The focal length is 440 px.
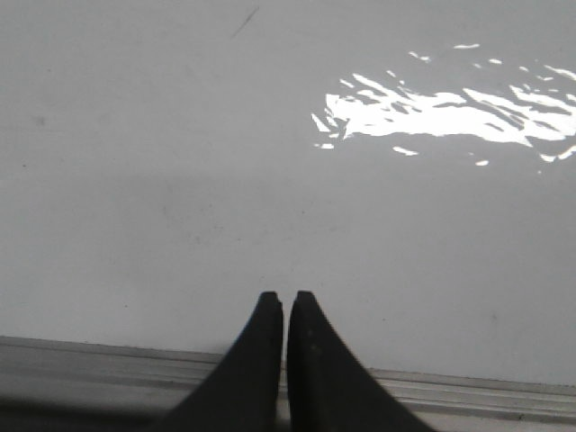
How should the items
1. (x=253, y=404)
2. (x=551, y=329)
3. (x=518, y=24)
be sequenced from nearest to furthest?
(x=253, y=404), (x=551, y=329), (x=518, y=24)

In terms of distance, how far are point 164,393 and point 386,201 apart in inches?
3.82

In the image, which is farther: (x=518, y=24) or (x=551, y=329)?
(x=518, y=24)

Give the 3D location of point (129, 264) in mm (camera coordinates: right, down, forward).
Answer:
(-54, 23, 152)

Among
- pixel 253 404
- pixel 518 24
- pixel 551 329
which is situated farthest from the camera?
pixel 518 24

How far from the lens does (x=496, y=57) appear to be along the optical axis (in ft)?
0.553

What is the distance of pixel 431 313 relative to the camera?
150 mm

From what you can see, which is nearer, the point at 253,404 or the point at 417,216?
the point at 253,404

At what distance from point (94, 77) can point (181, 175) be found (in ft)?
0.162

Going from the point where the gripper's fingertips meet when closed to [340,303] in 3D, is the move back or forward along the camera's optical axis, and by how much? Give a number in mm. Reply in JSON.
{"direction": "forward", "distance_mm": 34}

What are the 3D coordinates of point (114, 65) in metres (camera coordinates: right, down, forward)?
(-0.064, -0.049, 0.166)

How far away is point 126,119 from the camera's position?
0.162 metres

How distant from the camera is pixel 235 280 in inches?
5.97

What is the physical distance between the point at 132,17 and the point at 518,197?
0.156 meters

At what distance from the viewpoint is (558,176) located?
0.159 m

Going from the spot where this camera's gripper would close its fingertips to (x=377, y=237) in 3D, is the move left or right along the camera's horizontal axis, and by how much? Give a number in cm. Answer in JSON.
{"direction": "right", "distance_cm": 3.2}

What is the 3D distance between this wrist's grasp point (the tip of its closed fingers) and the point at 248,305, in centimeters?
3.8

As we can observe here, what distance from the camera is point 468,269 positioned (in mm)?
153

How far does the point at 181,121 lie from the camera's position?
6.39 inches

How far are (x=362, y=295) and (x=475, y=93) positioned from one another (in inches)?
3.38

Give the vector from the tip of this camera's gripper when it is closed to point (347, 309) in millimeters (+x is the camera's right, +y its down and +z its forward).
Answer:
(20, 4, 34)

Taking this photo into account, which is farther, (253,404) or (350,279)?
(350,279)

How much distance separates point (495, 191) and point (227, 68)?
0.350 feet

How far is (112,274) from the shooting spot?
0.151m

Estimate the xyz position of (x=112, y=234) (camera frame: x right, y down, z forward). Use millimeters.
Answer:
(-61, 13, 154)

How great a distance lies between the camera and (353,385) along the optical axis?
0.239ft

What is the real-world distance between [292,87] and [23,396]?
0.134 m
